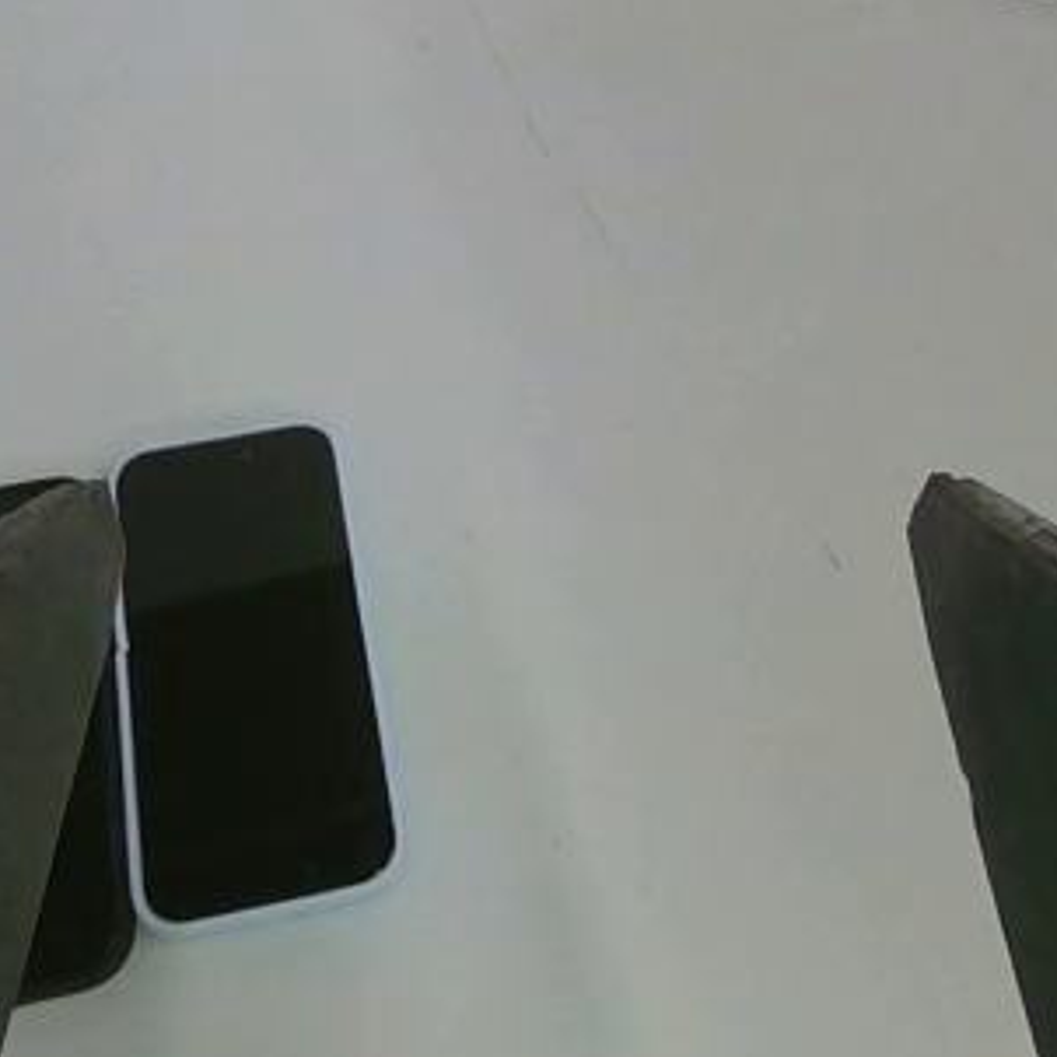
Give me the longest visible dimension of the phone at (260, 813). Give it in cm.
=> 14.5 centimetres
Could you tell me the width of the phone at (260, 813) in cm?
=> 7.2 centimetres
